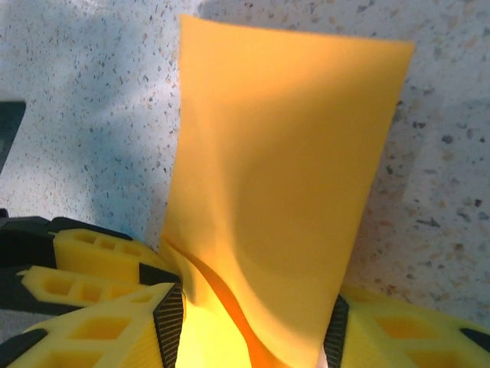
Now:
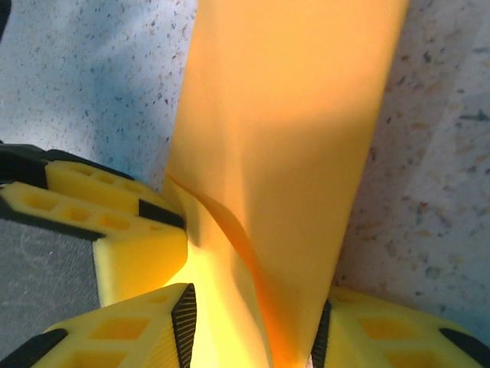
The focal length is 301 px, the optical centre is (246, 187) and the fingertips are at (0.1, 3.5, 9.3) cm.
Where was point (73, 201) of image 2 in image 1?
[84, 278]
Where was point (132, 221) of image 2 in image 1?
[134, 289]
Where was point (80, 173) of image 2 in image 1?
[84, 242]
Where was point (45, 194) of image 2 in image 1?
[60, 275]
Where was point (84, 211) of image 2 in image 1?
[95, 289]
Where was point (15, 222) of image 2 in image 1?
[41, 314]
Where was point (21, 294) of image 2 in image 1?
out of view
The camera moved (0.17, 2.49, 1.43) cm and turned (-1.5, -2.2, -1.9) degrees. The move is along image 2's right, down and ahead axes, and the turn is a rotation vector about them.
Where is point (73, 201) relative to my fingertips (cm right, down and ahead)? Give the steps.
Match in image 1: (84, 278)
Lens distortion: small
With the camera's turn undone = (84, 278) rotated by (1.5, 2.2, 1.9) degrees = (97, 263)
Disparity in y = 263 − 201 = 62 px
Pixels from centre = 263 − 187 = 76 px
Depth = (focal length × move down − pixels from centre × move ahead) ÷ disparity = (301 × 2.49 − 76 × 1.43) ÷ 62 = (749.49 − 108.68) ÷ 62 = 640.81 ÷ 62 = 10.3 cm
Right of the camera = (x − centre x) × depth ÷ focal length = (73 − 246) × 10.3 ÷ 301 = -5.9 cm
Down from the camera = (y − centre y) × depth ÷ focal length = (201 − 187) × 10.3 ÷ 301 = 0.5 cm
From the fingertips = (right, down, depth) − fingertips = (-5.9, 0.5, 10.3) − (0.1, 3.5, 9.3) = (-6.0, -3.0, 1.0) cm
Between the fingers? no
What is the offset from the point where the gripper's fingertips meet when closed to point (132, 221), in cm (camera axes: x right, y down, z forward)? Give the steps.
Match in image 1: (134, 289)
Lens distortion: small
With the camera's turn undone = (134, 289) rotated by (1.5, 2.2, 1.9) degrees = (145, 275)
Disparity in y = 275 − 221 = 54 px
Pixels from centre = 275 − 187 = 88 px
Depth = (focal length × move down − pixels from centre × move ahead) ÷ disparity = (301 × 2.49 − 88 × 1.43) ÷ 54 = (749.49 − 125.84) ÷ 54 = 623.65 ÷ 54 = 11.5 cm
Right of the camera = (x − centre x) × depth ÷ focal length = (132 − 246) × 11.5 ÷ 301 = -4.4 cm
Down from the camera = (y − centre y) × depth ÷ focal length = (221 − 187) × 11.5 ÷ 301 = 1.3 cm
From the fingertips = (right, down, depth) − fingertips = (-4.4, 1.3, 11.5) − (0.1, 3.5, 9.3) = (-4.5, -2.2, 2.2) cm
Between the fingers? no
